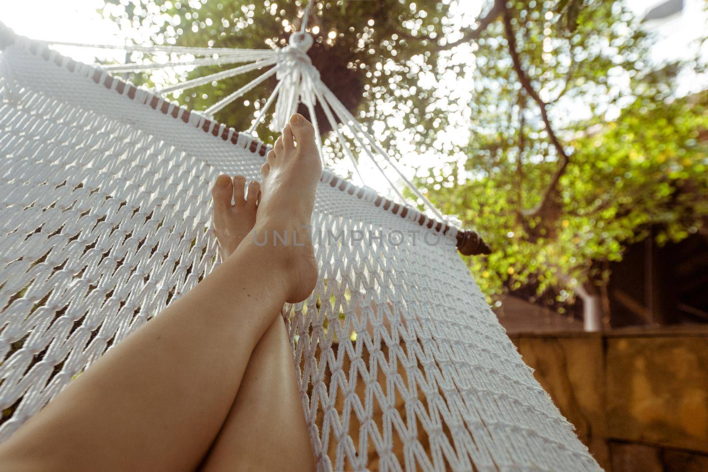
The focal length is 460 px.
### distance camera the white cotton rope at [163, 47]
Roughly is fine.
Roughly 1135 mm.

